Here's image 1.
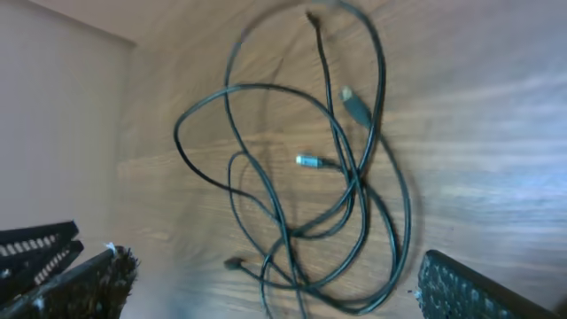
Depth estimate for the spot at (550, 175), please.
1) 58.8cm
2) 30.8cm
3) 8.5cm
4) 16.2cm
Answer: 4) 16.2cm
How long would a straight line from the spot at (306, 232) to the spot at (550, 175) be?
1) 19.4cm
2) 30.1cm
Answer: 1) 19.4cm
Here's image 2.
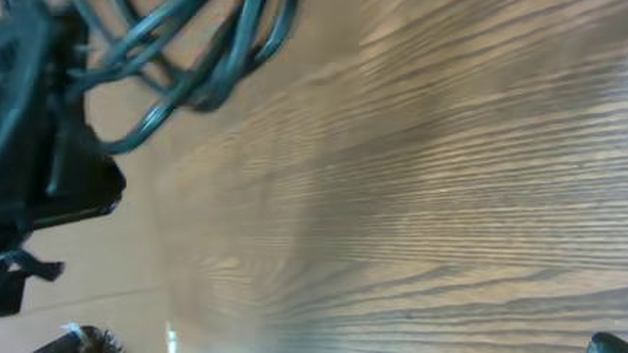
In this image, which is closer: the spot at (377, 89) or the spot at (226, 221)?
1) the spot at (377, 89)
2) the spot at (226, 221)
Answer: 1) the spot at (377, 89)
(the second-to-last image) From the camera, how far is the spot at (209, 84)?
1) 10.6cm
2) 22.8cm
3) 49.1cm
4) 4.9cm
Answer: 3) 49.1cm
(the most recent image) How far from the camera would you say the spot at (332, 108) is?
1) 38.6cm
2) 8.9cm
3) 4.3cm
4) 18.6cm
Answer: 1) 38.6cm
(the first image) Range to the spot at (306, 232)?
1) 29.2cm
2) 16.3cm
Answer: 1) 29.2cm
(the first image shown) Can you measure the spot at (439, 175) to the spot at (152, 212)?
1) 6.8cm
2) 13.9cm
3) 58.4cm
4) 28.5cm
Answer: 3) 58.4cm
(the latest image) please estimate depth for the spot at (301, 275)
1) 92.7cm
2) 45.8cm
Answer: 2) 45.8cm
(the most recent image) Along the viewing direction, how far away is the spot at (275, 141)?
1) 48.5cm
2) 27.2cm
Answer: 1) 48.5cm
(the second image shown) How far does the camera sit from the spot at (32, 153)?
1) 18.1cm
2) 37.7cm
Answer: 1) 18.1cm
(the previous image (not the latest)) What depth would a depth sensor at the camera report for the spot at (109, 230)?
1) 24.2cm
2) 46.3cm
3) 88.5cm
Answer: 3) 88.5cm
